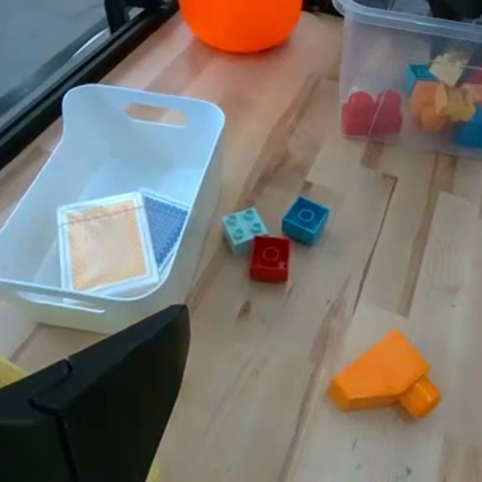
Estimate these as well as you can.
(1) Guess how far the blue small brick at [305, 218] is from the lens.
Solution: Approximately 15.3 inches
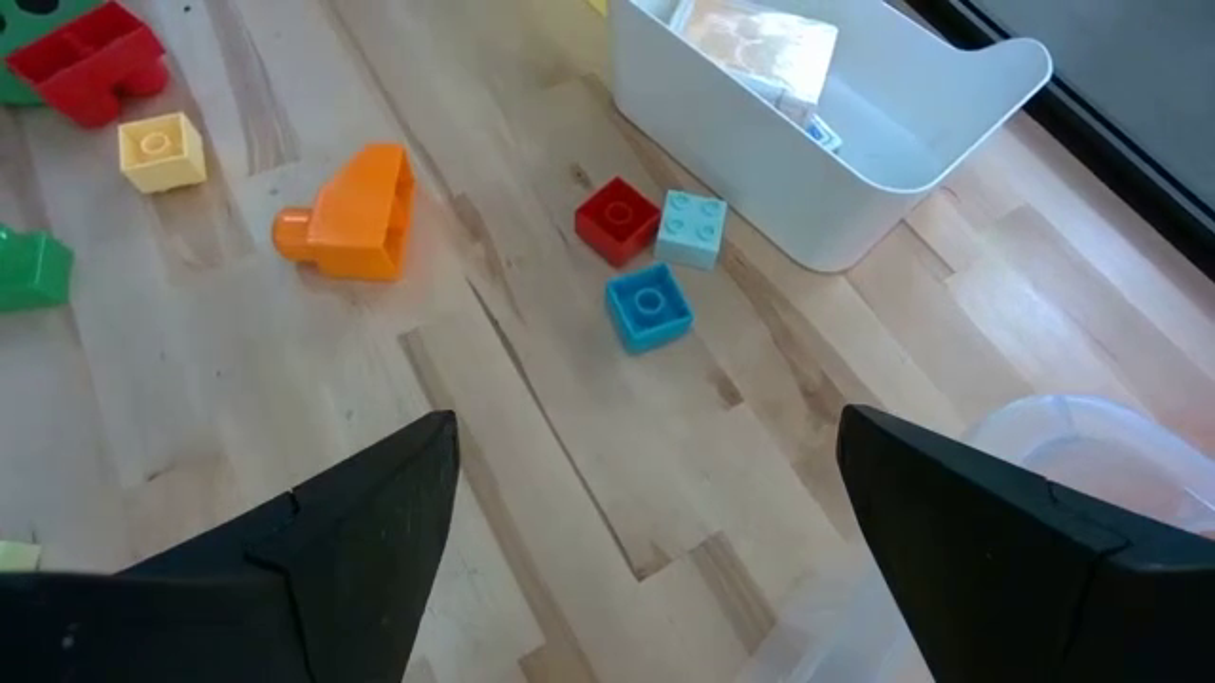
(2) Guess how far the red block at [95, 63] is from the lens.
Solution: Approximately 12.5 inches
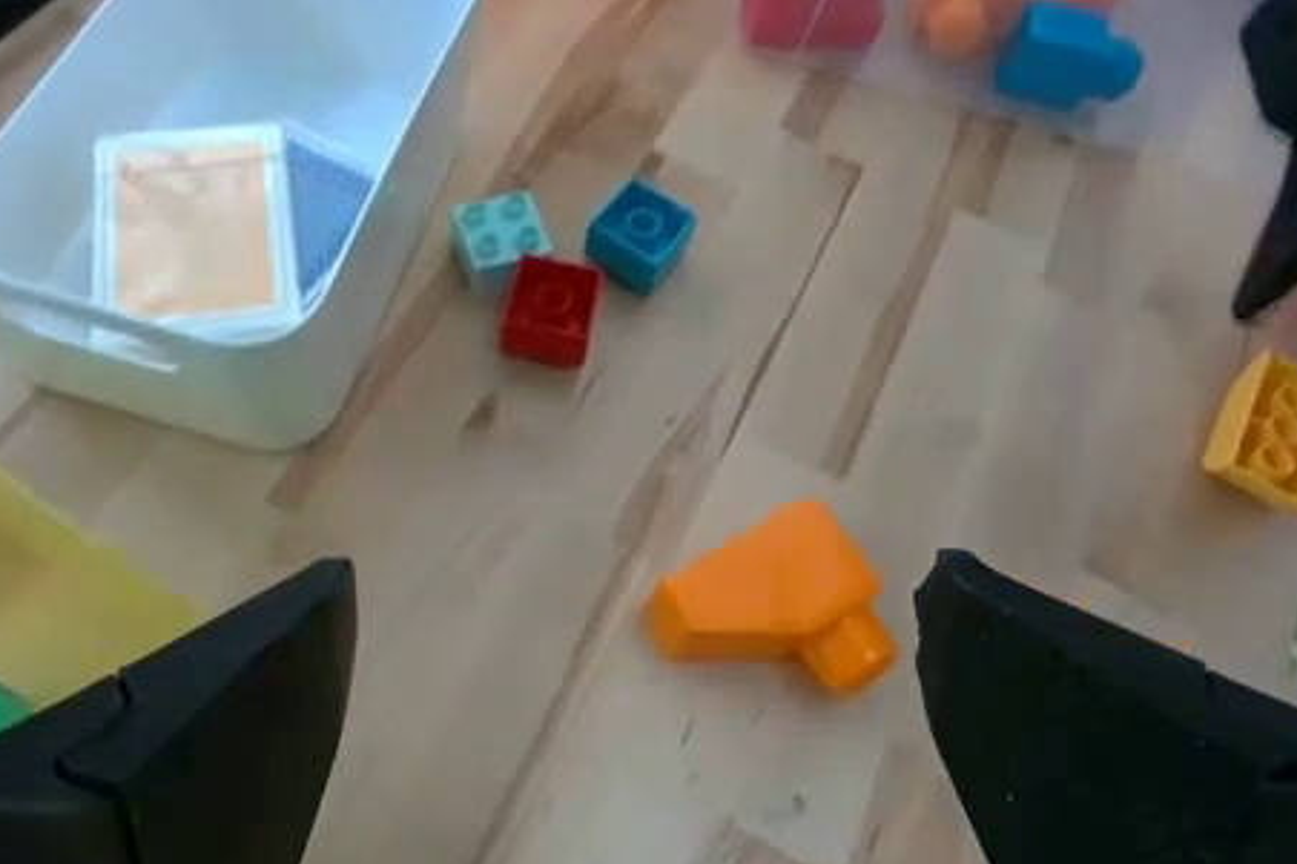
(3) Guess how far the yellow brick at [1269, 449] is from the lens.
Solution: Approximately 13.4 inches
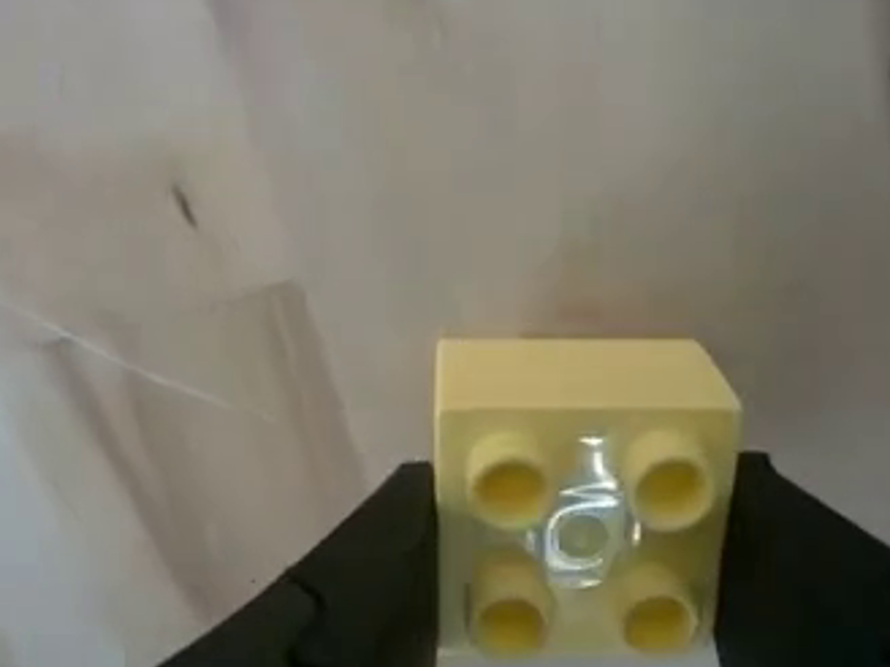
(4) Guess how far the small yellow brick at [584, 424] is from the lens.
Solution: Approximately 3.7 inches
